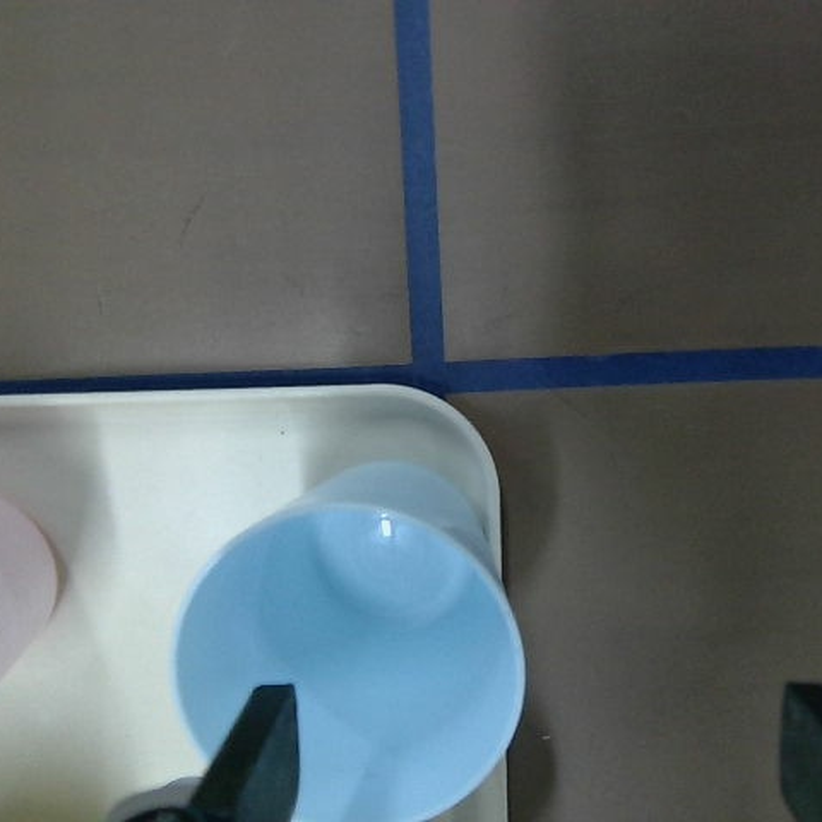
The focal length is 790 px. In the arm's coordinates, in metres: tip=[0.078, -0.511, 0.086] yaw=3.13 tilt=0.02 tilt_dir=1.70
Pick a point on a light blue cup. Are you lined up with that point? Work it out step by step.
Light blue cup: at (362, 598)
Spot straight below the gripper: (525, 554)
Gap right in the image ≈ -0.053 m
Gap up in the image ≈ -0.013 m
Image right, in the arm's axes = (cos(yaw), sin(yaw)) = (cos(3.13), sin(3.13)) = (-1.000, 0.012)
Image up, in the arm's axes = (-sin(yaw), cos(yaw)) = (-0.012, -1.000)
Move = gap right × image right + gap up × image up = -0.053 × (-1.000, 0.012) + (-0.013) × (-0.012, -1.000) = (0.053, 0.012) m
Target = tip + move = (0.078, -0.511) + (0.053, 0.012) = (0.131, -0.499) m
Distance to move = √(0.053² + 0.012²) = 0.054 m
Lined up (within 0.02 m)? 0.054 ≥ 0.02, so no
